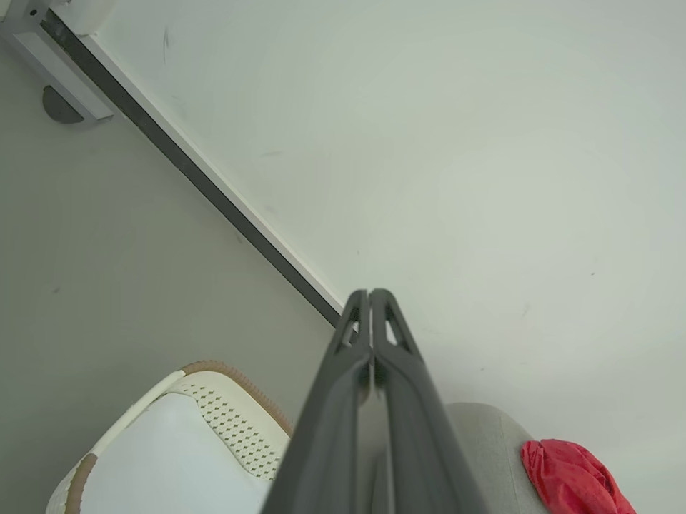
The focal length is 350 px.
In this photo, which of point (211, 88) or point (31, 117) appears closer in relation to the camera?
point (31, 117)

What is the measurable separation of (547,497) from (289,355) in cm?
54.0

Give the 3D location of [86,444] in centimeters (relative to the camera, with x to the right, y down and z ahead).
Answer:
(-31.3, 22.8, 41.8)

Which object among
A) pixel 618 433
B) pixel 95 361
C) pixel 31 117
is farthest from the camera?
pixel 618 433

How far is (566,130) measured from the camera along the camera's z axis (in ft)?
1.988

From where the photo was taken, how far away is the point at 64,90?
1.888ft

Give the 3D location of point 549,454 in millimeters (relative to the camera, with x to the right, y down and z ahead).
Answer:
(367, 351, 573)

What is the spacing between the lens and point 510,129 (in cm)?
62.5

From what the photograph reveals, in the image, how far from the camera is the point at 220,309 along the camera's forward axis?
687 mm

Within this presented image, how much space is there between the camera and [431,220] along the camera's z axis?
74.3 cm

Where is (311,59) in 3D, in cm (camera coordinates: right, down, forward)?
(-5.4, -35.2, 63.5)

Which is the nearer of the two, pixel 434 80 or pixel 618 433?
pixel 434 80

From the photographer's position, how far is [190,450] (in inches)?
17.93

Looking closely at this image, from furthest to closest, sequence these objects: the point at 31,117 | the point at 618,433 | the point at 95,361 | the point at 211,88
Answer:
1. the point at 618,433
2. the point at 211,88
3. the point at 31,117
4. the point at 95,361

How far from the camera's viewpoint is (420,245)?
779 mm

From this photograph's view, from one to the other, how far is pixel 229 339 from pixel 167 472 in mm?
273

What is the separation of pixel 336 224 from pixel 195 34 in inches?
17.33

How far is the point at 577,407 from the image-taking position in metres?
0.942

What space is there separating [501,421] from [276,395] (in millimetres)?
447

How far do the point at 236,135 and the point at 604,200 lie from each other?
2.450 feet

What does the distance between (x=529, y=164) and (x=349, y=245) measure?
0.406 meters

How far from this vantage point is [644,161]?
0.601m

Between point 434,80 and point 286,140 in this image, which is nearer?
point 434,80
